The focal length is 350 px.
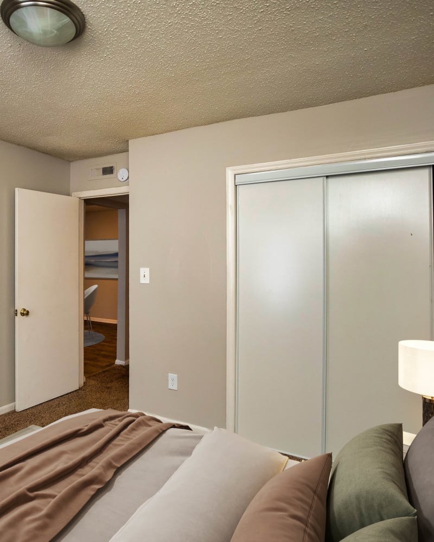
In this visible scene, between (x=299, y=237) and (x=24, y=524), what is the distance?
2.12 meters

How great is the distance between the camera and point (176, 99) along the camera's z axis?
2.32m

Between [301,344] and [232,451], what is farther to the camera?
[301,344]

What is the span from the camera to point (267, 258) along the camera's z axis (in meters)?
2.60

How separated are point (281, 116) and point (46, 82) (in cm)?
155

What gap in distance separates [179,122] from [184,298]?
140cm

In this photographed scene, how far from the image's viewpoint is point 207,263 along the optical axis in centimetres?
280

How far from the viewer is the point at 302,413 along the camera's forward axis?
2482mm

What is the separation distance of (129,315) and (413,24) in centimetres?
273

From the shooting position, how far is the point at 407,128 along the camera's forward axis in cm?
218

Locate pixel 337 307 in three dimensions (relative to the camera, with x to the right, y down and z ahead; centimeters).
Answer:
(83, 25, 240)

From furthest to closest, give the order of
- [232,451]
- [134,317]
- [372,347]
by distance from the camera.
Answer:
[134,317], [372,347], [232,451]

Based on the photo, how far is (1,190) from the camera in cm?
321

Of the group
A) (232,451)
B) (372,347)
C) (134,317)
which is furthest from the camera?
(134,317)

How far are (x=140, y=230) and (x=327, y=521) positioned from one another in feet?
8.44

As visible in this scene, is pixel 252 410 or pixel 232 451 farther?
pixel 252 410

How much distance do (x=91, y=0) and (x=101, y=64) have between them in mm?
479

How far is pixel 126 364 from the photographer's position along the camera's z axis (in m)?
4.91

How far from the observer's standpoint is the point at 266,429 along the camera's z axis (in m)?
2.60

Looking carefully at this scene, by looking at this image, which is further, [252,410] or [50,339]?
[50,339]

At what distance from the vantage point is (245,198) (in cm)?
267

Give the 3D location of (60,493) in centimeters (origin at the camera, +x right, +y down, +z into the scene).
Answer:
(-51, 72, 113)

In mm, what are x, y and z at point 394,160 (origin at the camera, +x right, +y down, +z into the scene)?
(1125, -703, 2209)
